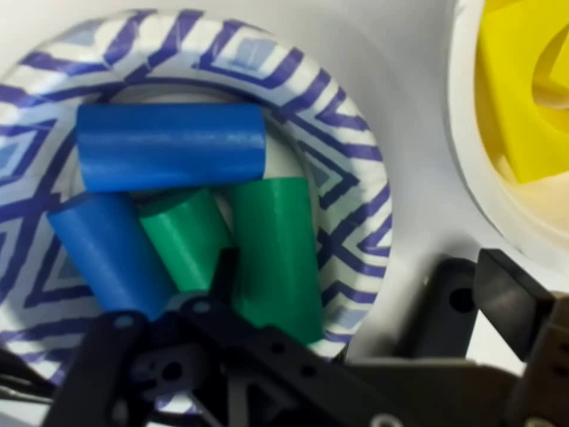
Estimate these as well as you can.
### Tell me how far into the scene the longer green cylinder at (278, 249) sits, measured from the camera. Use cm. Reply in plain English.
The longer green cylinder at (278, 249) sits 16 cm from the camera.

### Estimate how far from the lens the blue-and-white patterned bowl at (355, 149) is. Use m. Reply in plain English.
The blue-and-white patterned bowl at (355, 149) appears at a camera distance of 0.15 m.

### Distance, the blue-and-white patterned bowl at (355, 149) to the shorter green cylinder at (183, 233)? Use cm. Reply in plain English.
The Euclidean distance from the blue-and-white patterned bowl at (355, 149) to the shorter green cylinder at (183, 233) measures 7 cm.

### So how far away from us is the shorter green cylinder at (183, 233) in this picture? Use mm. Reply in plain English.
Seen from the camera, the shorter green cylinder at (183, 233) lies at a depth of 153 mm.

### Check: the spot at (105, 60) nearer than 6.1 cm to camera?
No.

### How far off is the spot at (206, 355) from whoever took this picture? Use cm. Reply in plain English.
Measured from the camera, the spot at (206, 355) is 11 cm away.

